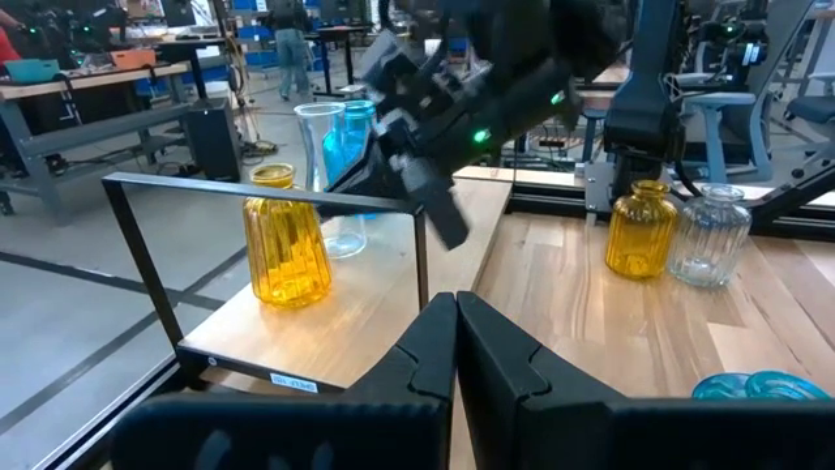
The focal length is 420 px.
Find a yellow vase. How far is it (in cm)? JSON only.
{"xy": [645, 214], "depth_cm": 42.9}
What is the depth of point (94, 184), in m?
3.31
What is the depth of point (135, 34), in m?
3.85
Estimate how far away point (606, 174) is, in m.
0.66
